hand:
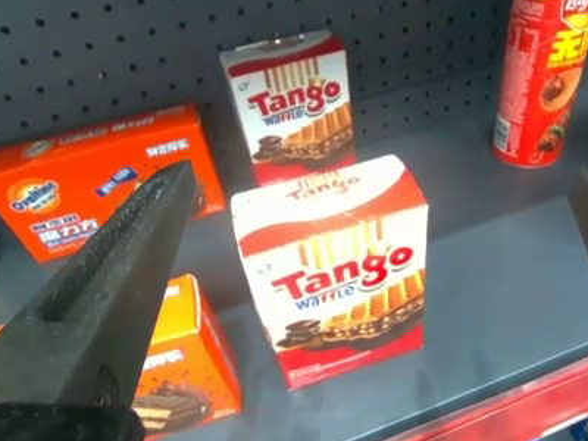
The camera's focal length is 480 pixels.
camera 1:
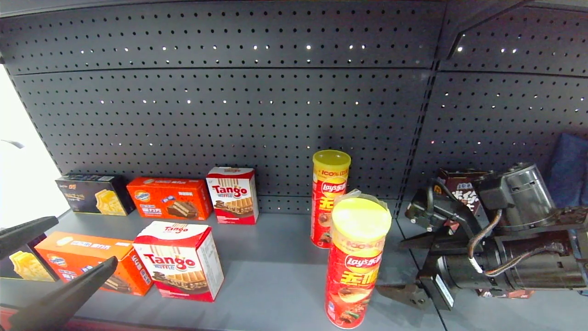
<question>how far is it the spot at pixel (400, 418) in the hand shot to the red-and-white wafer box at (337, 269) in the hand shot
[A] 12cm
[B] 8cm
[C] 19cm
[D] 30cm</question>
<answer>A</answer>
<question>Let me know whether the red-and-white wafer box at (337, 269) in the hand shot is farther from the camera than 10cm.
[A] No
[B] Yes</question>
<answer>B</answer>
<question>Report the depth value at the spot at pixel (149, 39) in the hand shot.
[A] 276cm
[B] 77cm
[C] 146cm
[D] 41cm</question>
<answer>D</answer>
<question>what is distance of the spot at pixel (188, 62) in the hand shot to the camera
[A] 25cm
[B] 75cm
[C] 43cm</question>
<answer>C</answer>
